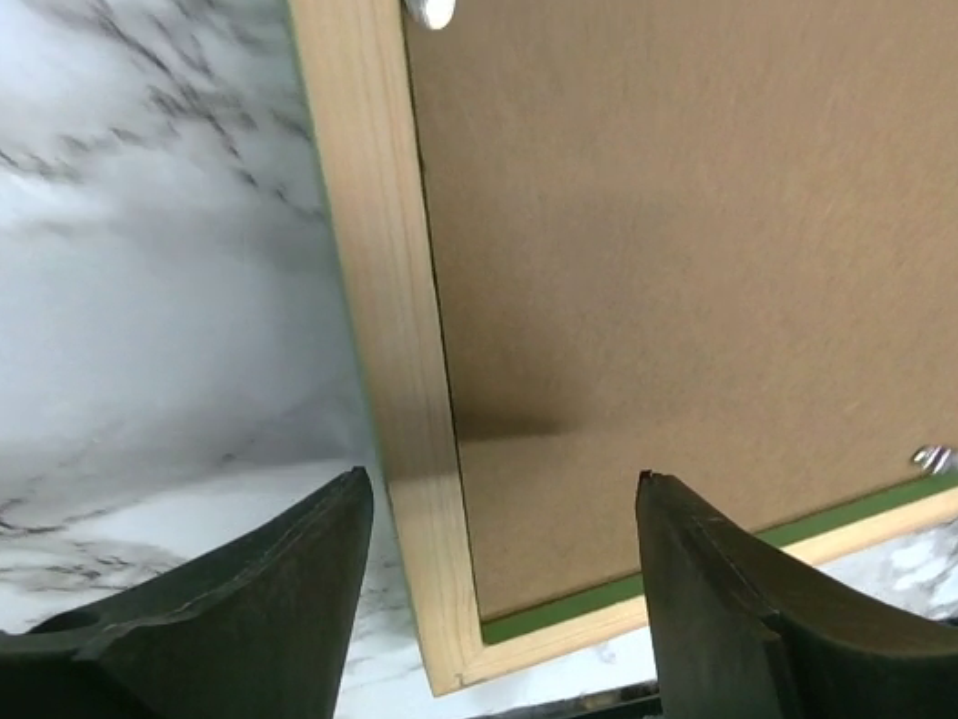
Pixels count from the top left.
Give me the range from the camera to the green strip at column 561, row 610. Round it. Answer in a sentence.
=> Measured from the camera, the green strip at column 561, row 610 is 20 cm away.
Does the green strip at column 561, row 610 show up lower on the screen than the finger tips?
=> Yes.
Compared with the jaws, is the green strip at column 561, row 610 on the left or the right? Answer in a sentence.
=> For alignment with the green strip at column 561, row 610, the direction of travel is right.
